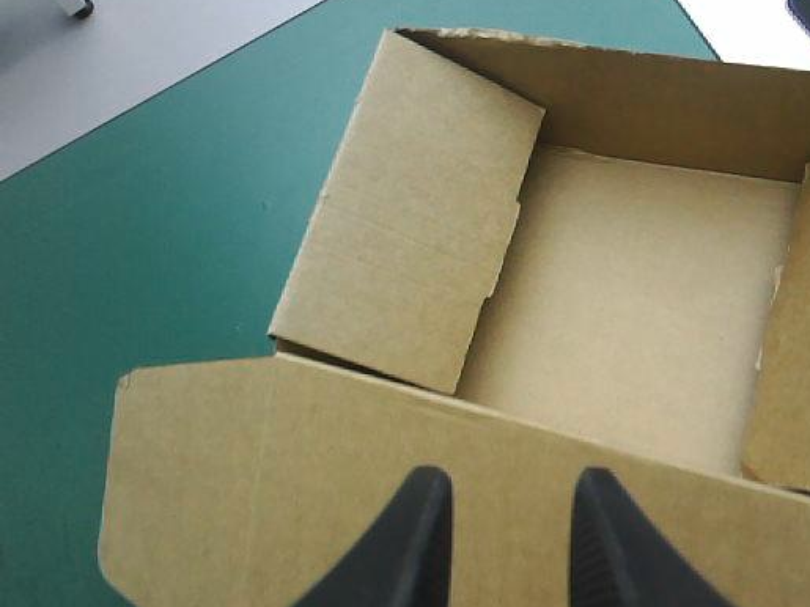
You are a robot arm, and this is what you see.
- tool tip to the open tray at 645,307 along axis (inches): 12.0
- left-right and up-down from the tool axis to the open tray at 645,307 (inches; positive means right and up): 3.1, -2.9
